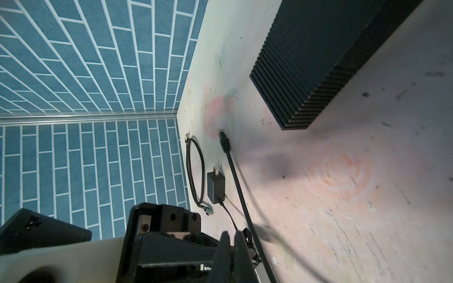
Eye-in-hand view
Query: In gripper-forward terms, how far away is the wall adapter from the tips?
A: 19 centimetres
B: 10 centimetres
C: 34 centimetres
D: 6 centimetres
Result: A
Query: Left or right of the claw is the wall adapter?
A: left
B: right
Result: A
